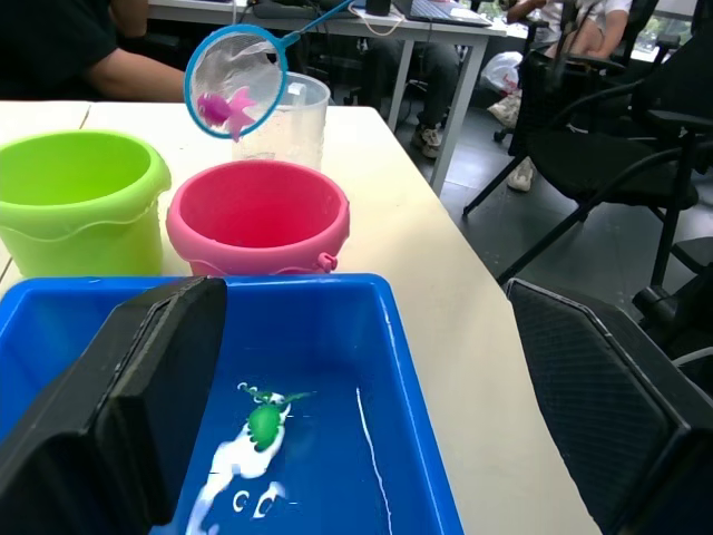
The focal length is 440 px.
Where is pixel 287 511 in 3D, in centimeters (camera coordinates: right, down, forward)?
(-3.3, 11.3, 20.4)

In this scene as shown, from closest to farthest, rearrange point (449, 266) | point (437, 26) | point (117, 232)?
point (117, 232), point (449, 266), point (437, 26)

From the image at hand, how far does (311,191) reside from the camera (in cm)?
30.4

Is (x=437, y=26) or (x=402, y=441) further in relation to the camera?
(x=437, y=26)

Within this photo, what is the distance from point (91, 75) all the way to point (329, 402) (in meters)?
0.89

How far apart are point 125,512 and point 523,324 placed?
7.9 centimetres

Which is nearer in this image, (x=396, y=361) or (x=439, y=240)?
(x=396, y=361)

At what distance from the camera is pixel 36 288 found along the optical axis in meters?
0.22

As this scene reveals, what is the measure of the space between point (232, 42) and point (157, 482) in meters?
0.28

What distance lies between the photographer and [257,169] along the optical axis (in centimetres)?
30.4

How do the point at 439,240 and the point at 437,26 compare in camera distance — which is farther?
the point at 437,26

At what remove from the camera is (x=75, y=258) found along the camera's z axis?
0.856 ft

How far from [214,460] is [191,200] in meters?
0.16

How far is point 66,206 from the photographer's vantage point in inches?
9.55

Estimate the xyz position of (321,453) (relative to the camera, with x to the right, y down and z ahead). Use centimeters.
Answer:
(-1.9, 9.5, 22.7)

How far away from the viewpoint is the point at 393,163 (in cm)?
56.2

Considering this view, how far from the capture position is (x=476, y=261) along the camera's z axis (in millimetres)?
413

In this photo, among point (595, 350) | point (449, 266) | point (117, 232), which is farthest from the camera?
point (449, 266)

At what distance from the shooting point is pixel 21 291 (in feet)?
0.72

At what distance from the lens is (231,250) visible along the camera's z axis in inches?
9.39

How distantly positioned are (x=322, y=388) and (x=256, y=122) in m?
0.19

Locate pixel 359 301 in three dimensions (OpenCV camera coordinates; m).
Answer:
(0.001, 0.018, 0.245)

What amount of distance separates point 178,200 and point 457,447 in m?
0.22
